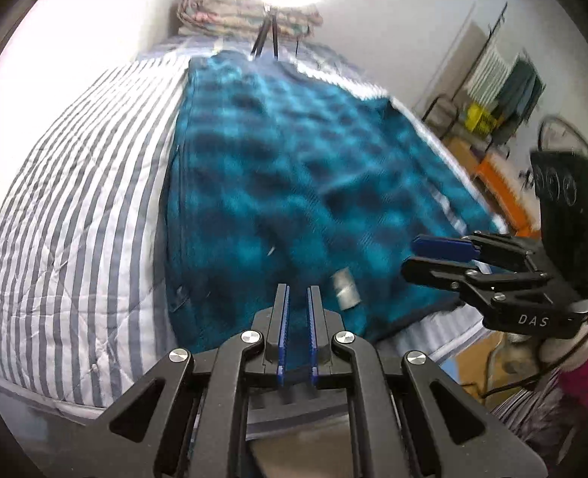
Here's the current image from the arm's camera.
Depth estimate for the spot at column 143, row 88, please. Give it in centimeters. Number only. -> 30.5
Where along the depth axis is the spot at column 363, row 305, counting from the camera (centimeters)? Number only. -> 18.6
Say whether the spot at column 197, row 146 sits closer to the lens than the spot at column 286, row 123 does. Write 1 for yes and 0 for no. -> 1
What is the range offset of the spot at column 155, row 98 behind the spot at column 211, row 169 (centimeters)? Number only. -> 9.5
